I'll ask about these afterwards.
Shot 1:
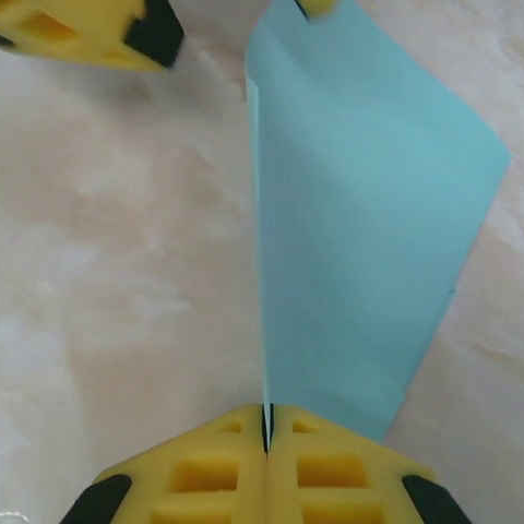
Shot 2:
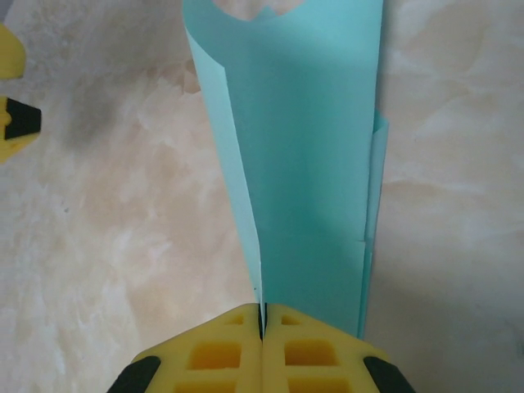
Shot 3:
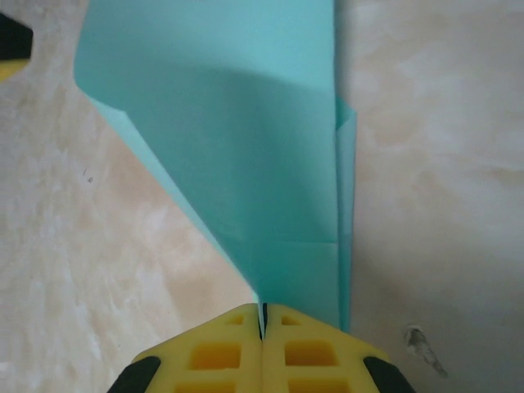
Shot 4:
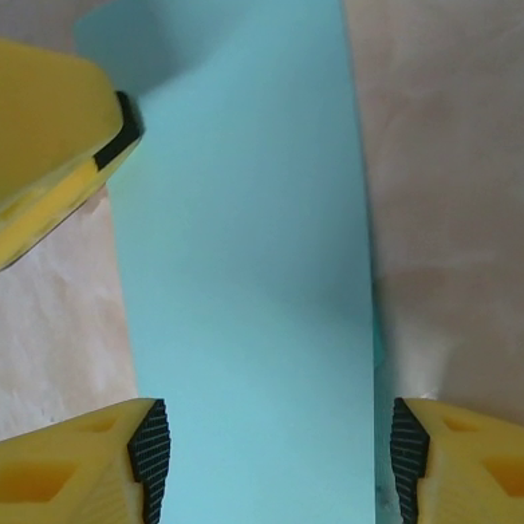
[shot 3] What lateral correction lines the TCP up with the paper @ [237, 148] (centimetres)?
left by 0.9 centimeters
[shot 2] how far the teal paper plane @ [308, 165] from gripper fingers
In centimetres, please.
about 5.5 centimeters
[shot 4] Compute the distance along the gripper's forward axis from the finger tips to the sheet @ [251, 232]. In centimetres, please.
about 4.2 centimeters
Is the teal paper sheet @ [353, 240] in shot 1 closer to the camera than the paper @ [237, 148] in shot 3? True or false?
false
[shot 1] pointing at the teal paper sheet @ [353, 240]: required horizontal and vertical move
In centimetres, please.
right by 2.7 centimeters, up by 2.0 centimeters
